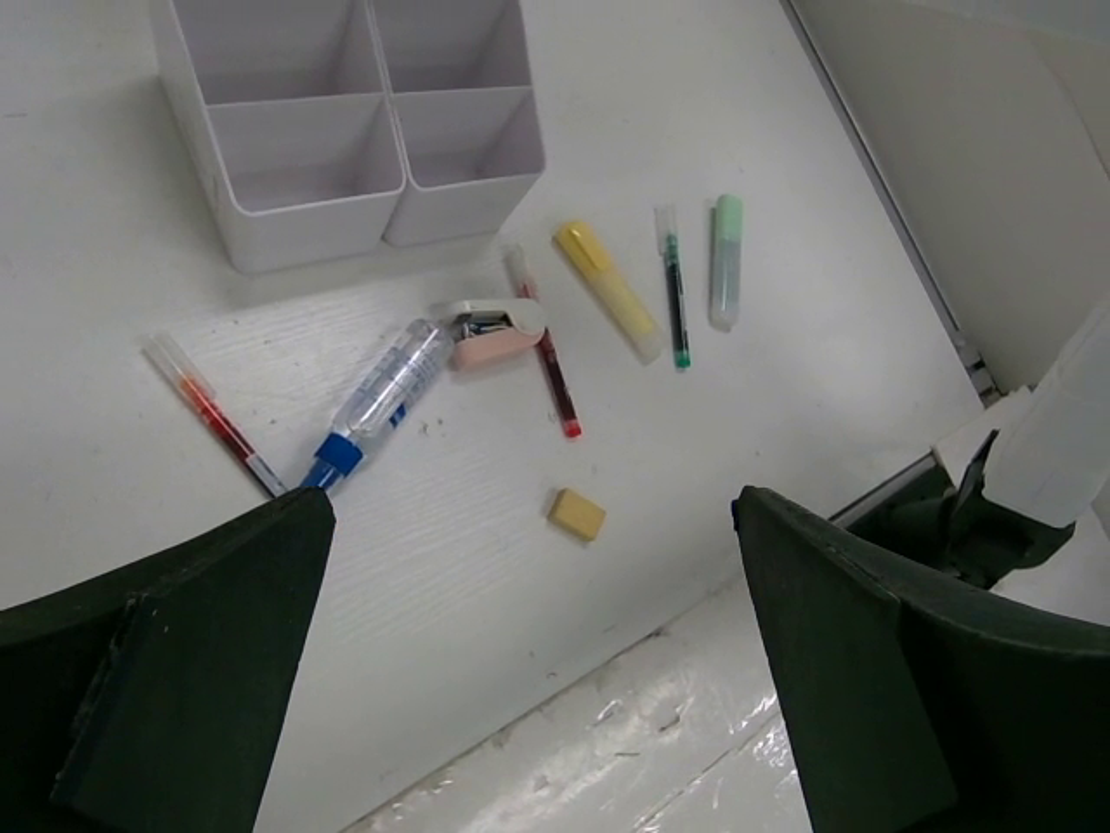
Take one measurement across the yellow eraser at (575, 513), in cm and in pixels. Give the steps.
Actual span ≈ 3.5 cm
Endpoints: (555, 503), (601, 527)
Span in the image = √((601 - 555)² + (527 - 503)²) = 52 px
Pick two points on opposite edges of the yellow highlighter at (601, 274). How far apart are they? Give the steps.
Actual span ≈ 11.8 cm
Endpoints: (566, 224), (658, 354)
Span in the image = √((658 - 566)² + (354 - 224)²) = 159 px
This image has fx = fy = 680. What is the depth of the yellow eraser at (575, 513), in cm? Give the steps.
Distance = focal length · actual span / span in the image = 680 · 3.5 / 52 = 45.8 cm
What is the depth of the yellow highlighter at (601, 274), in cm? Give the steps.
Distance = focal length · actual span / span in the image = 680 · 11.8 / 159 = 50.5 cm
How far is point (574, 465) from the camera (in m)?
0.461
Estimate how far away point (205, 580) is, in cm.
9.8
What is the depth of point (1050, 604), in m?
0.642
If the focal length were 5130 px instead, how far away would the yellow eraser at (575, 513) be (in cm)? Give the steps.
Distance = focal length · actual span / span in the image = 5130 · 3.5 / 52 = 345.3 cm
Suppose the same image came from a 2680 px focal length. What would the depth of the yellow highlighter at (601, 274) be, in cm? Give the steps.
Distance = focal length · actual span / span in the image = 2680 · 11.8 / 159 = 198.9 cm
